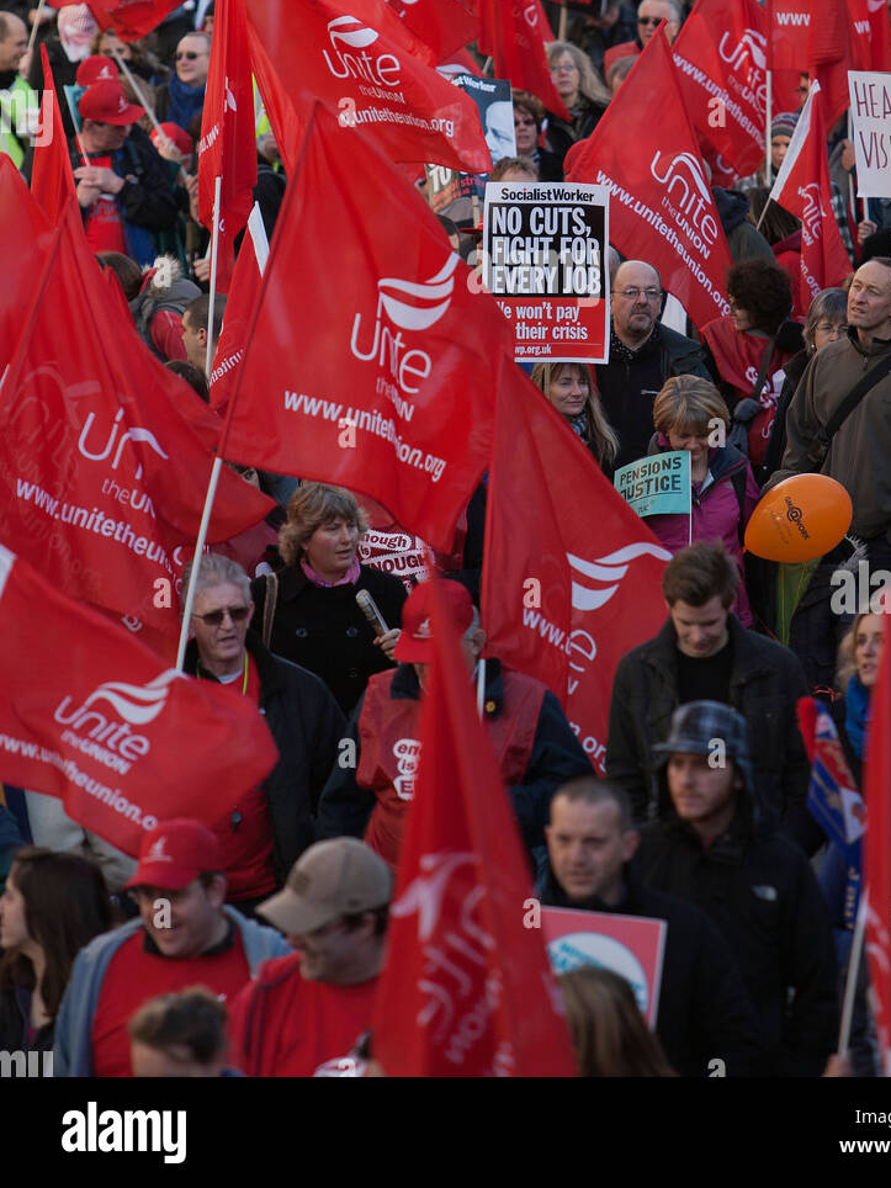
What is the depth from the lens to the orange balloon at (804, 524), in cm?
760.2
